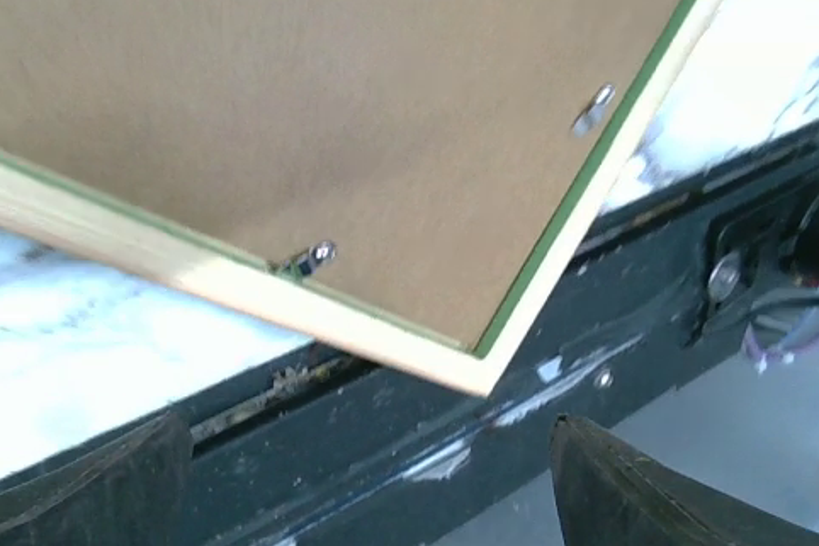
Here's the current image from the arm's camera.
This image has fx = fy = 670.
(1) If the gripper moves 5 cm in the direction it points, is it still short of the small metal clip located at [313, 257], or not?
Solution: yes
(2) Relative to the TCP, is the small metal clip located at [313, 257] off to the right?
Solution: no
